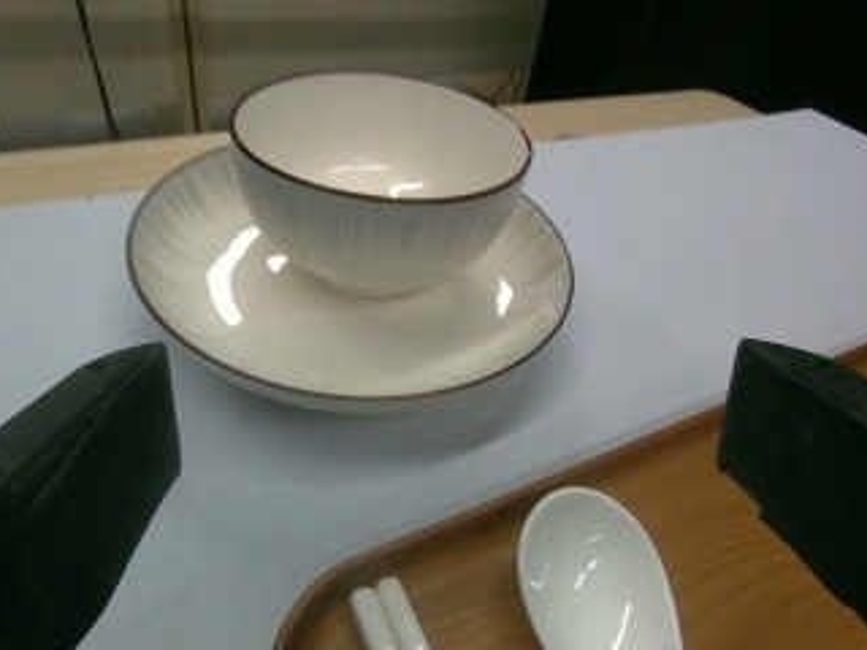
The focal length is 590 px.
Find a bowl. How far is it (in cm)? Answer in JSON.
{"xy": [383, 161], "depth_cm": 27.4}
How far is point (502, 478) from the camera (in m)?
0.203
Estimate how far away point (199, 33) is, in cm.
130.9
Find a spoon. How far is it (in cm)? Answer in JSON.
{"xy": [591, 572], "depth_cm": 16.2}
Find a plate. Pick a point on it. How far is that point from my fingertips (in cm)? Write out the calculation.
Where the fingertips would meet: at (440, 364), depth ≈ 11.4 cm
Plate: at (331, 350), depth ≈ 22.7 cm
Forward = object depth − fingertip depth = 22.7 − 11.4 = 11.3 cm
Right of the fingertips ≈ -3.2 cm
Down from the fingertips ≈ 0.2 cm
Total distance = √(forward² + right² + down²) = √(11.3² + (-3.2)² + 0.2²) = 11.7 cm
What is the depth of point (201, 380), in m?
0.217
